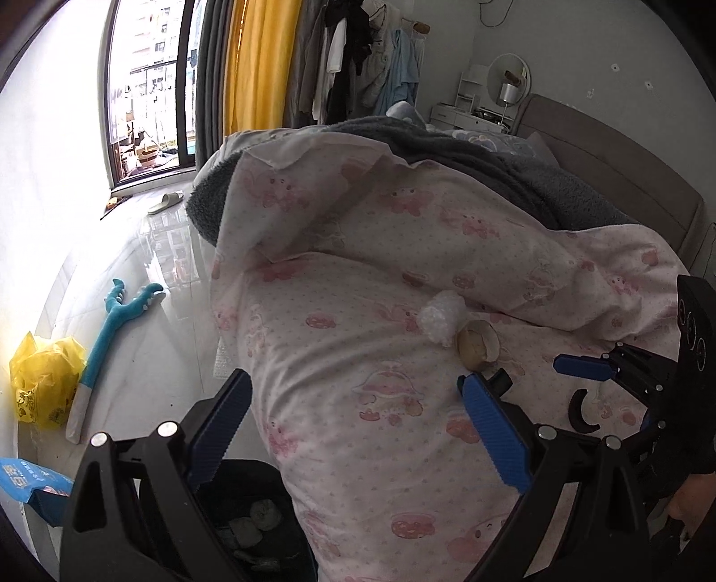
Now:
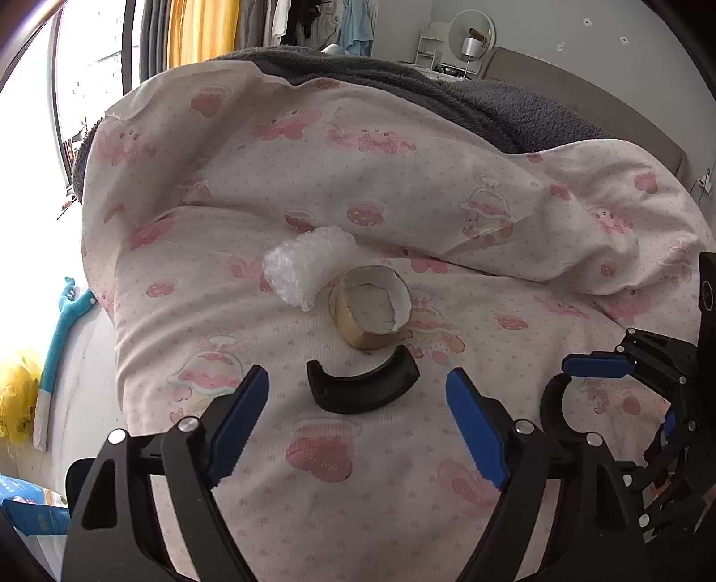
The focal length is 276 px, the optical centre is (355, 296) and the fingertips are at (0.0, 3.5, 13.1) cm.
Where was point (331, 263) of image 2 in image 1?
[459, 317]
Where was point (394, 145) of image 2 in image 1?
[485, 232]
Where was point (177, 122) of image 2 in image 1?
[328, 184]
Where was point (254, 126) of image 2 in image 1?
[378, 195]
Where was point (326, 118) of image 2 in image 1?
[437, 201]
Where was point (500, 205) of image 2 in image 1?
[548, 278]
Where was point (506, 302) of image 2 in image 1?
[546, 344]
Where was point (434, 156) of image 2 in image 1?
[510, 242]
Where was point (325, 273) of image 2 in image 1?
[457, 324]
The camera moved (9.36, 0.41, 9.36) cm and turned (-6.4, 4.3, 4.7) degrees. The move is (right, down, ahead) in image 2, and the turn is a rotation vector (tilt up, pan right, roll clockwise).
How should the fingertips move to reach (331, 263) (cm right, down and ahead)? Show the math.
Match in image 1: (459, 317)
Lens distortion: too large to triangulate
Depth by eye ≈ 16.3 cm
Right of the camera = (x - centre x) * depth / focal length = (331 - 355) * 16.3 / 276 = -1.4 cm
Down from the camera = (y - centre y) * depth / focal length = (263 - 296) * 16.3 / 276 = -1.9 cm
From the fingertips = (right, down, depth) - fingertips = (-1.4, -1.9, 16.3) - (0.0, 3.5, 13.1) = (-1.4, -5.4, 3.2) cm
If I closed now, would that point be between the fingertips? no
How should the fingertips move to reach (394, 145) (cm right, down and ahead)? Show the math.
Match in image 1: (485, 232)
Lens distortion: too large to triangulate
Depth by eye ≈ 20.7 cm
Right of the camera ≈ 3.2 cm
Down from the camera ≈ -12.8 cm
From the fingertips = (right, down, depth) - fingertips = (3.2, -12.8, 20.7) - (0.0, 3.5, 13.1) = (3.2, -16.3, 7.6) cm
If I closed now, would that point be between the fingertips? no
